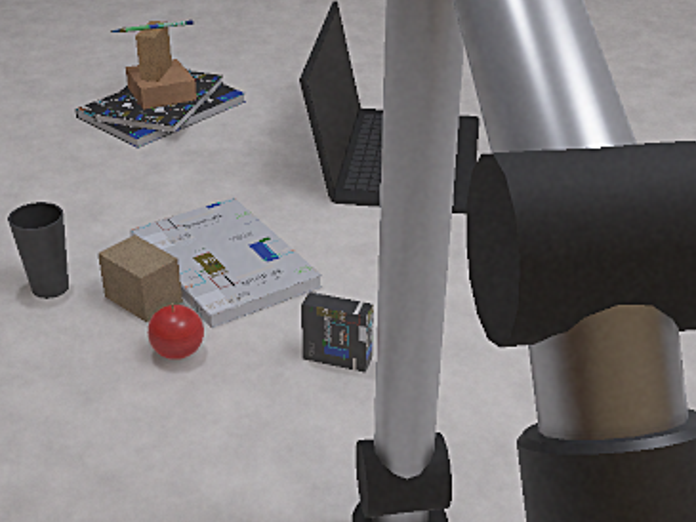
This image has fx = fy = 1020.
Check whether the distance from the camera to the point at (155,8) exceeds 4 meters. No
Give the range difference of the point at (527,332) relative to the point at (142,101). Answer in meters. -1.39
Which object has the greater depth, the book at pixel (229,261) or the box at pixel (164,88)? box
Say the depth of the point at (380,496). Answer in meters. 0.91
